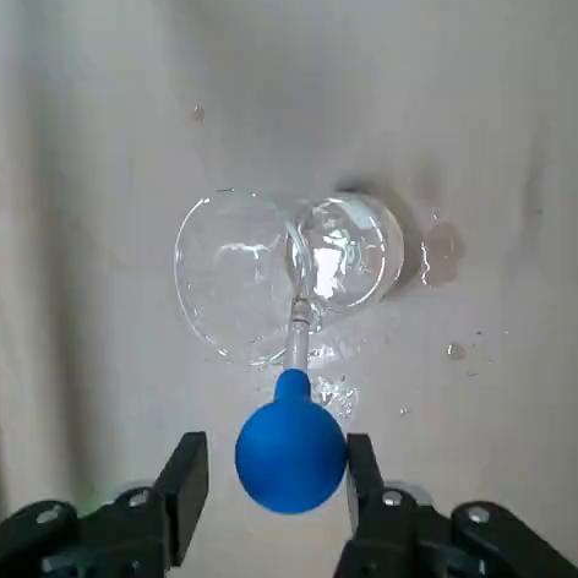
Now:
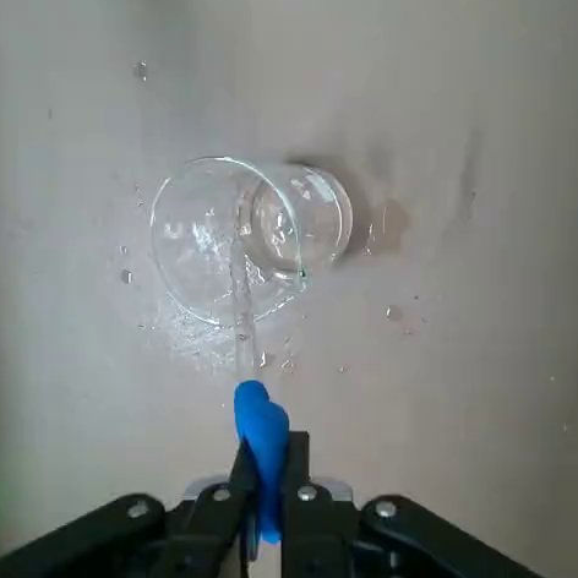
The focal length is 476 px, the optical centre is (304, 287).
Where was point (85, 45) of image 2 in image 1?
[155, 98]
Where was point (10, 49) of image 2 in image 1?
[100, 110]
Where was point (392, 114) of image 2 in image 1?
[440, 130]
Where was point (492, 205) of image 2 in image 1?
[564, 223]
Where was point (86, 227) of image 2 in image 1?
[161, 264]
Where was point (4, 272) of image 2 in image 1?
[99, 307]
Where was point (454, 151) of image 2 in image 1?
[513, 164]
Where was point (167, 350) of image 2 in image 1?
[232, 384]
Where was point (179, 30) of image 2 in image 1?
[231, 72]
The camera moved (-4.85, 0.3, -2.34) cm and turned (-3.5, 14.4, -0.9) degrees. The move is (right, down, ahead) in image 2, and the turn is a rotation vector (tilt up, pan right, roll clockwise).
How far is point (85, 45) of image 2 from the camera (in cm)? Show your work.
Same point in image 1: (155, 98)
Lens distortion: small
With the camera's turn undone = (155, 98) rotated by (3.5, -14.4, 0.9) degrees = (6, 33)
Disparity in x = 6 - 85 = -79 px
Pixels from centre = 6 - 304 = -298 px
Depth = (focal length · move right - pixels from centre · move ahead) / disparity = (476 · (-4.85) - (-298) · (-2.34)) / (-79) = (-2308.6 - 697.32) / (-79) = -3005.92 / (-79) = 38.0 cm
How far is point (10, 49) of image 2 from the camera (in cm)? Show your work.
Same point in image 1: (100, 110)
Lens distortion: small
With the camera's turn undone = (100, 110) rotated by (3.5, -14.4, 0.9) degrees = (-68, 39)
Disparity in x = -68 - 10 = -78 px
Pixels from centre = -68 - 304 = -372 px
Depth = (focal length · move right - pixels from centre · move ahead) / disparity = (476 · (-4.85) - (-372) · (-2.34)) / (-78) = (-2308.6 - 870.48) / (-78) = -3179.08 / (-78) = 40.8 cm
